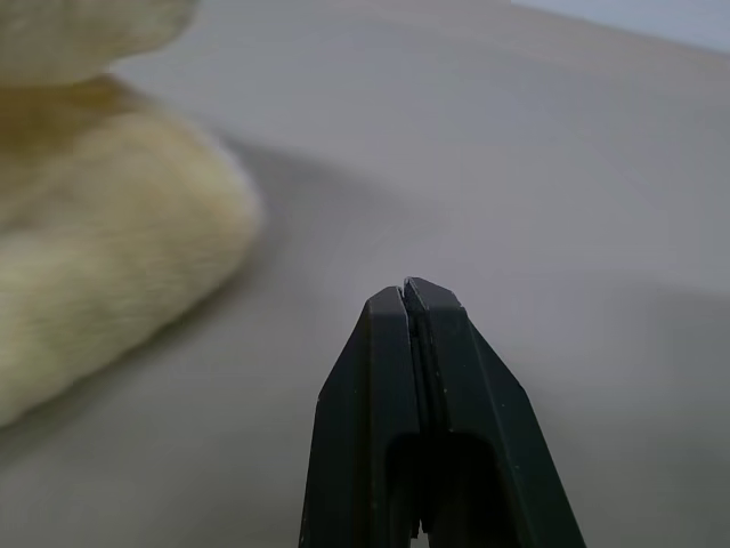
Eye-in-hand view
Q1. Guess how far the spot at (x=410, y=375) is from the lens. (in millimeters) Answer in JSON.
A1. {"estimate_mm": 65}

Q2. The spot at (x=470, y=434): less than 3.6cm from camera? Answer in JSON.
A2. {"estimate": false}

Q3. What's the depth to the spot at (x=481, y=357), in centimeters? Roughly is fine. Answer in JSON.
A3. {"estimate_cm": 7}

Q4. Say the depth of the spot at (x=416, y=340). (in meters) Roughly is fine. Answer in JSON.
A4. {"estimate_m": 0.07}

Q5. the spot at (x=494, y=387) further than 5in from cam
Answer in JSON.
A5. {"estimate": false}

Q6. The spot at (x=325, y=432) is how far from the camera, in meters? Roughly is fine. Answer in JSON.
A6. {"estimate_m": 0.06}

